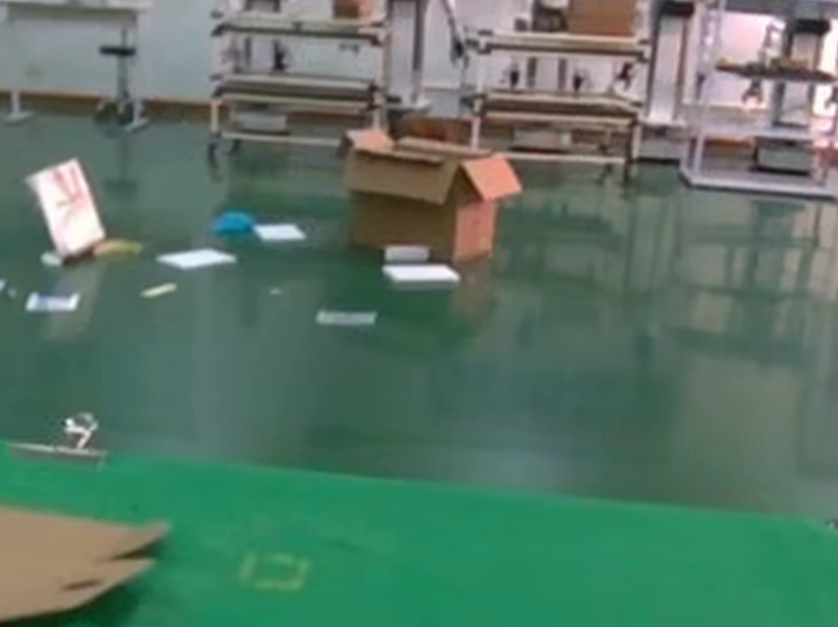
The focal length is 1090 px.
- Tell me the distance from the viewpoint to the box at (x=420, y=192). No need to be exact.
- 418cm
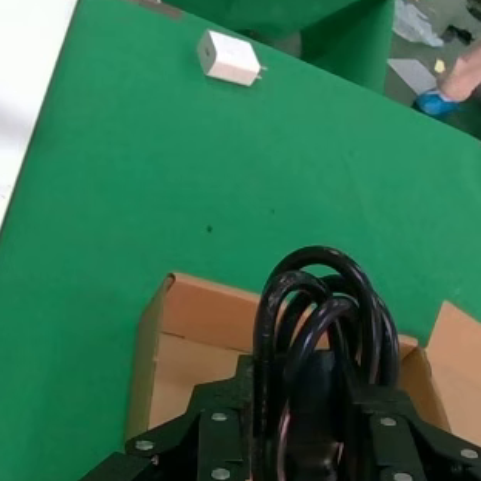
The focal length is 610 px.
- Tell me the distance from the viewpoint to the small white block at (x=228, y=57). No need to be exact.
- 60cm
